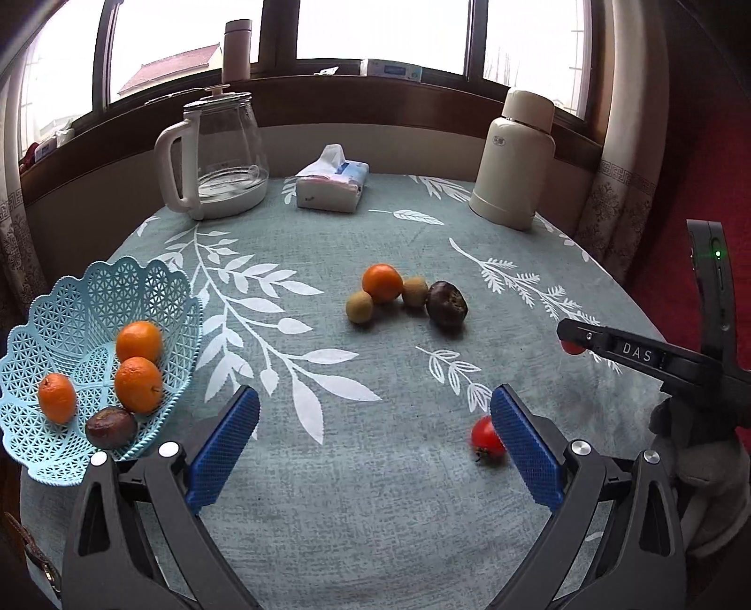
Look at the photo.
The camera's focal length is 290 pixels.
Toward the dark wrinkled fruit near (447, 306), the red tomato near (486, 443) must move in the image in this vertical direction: up.
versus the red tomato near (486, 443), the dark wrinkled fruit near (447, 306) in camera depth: farther
